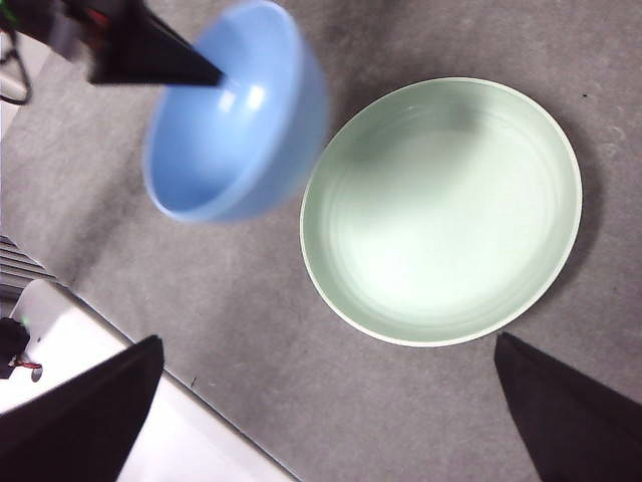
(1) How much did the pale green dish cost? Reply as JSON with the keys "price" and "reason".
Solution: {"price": null, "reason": "A photo can't show what the dish cost."}
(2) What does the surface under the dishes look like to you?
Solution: It is grey-brown with a mottled, speckled texture.
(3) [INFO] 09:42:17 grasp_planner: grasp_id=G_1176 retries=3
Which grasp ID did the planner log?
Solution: The planner logged grasp ID G_1176.
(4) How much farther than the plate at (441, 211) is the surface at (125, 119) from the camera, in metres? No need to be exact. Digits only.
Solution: 0.23
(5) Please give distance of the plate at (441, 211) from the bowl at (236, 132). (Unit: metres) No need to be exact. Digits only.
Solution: 0.17
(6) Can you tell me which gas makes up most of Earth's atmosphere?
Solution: Nitrogen
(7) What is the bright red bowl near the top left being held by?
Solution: It's blue, not red; a dark gripper.
